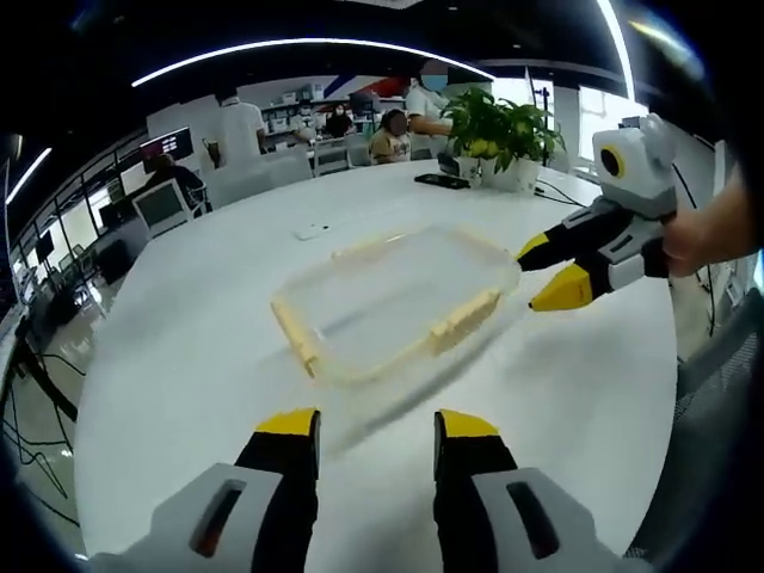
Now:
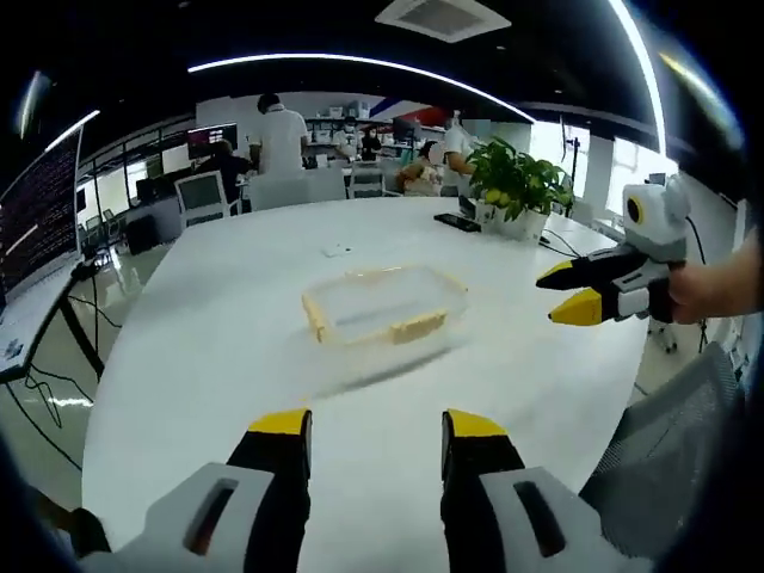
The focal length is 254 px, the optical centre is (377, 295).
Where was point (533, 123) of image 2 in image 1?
[493, 81]
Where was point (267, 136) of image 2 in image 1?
[222, 134]
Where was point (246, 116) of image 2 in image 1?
[197, 119]
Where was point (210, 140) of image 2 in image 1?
[164, 149]
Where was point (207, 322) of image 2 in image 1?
[167, 356]
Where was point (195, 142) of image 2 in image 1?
[149, 155]
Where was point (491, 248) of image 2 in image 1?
[484, 203]
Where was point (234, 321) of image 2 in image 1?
[198, 349]
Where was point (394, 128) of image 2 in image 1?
[351, 104]
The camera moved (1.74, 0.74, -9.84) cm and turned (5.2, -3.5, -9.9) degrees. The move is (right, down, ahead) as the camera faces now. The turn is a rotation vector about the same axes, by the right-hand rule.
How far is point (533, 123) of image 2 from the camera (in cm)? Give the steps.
Same point in image 1: (493, 81)
Lens distortion: too large to triangulate
Estimated depth ≈ 406.0 cm
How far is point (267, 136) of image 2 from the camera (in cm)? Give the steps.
Same point in image 1: (222, 134)
Lens distortion: too large to triangulate
Estimated depth ≈ 188.8 cm
